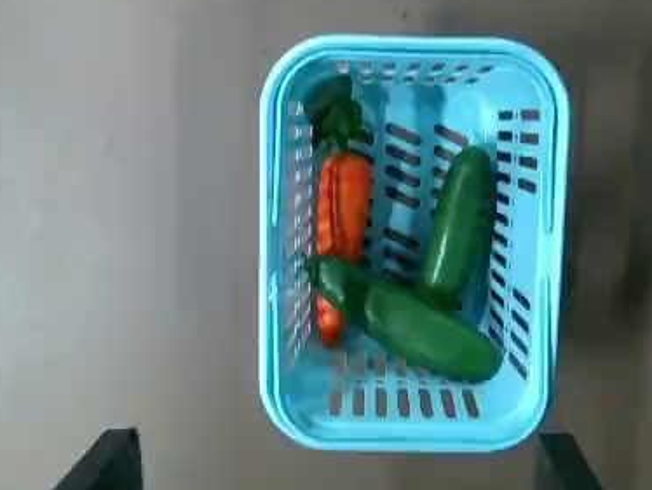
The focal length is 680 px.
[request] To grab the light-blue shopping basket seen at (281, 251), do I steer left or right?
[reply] The answer is left.
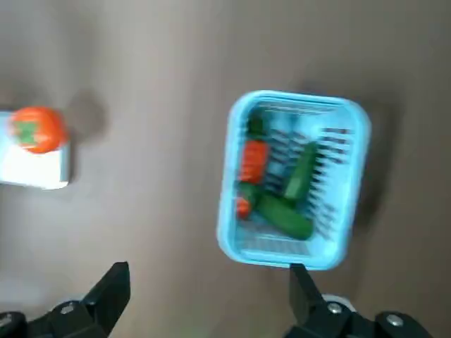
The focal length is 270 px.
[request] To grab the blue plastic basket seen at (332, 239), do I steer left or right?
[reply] The answer is right.
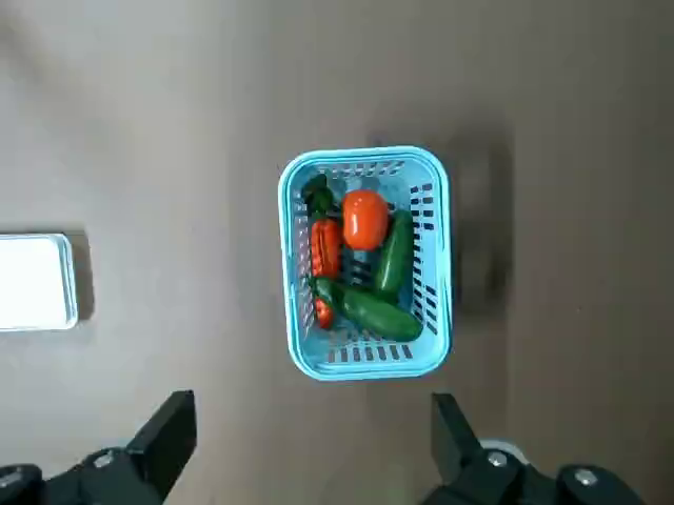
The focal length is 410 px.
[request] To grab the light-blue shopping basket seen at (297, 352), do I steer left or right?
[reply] The answer is left.
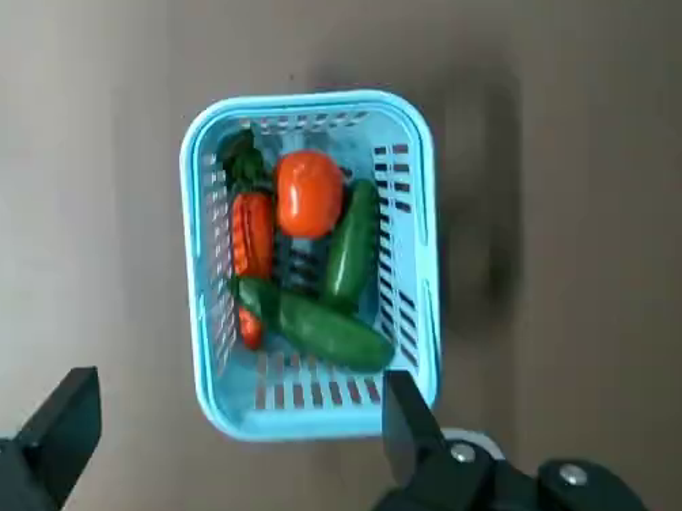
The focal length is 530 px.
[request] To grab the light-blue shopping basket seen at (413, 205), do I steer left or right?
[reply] The answer is right.
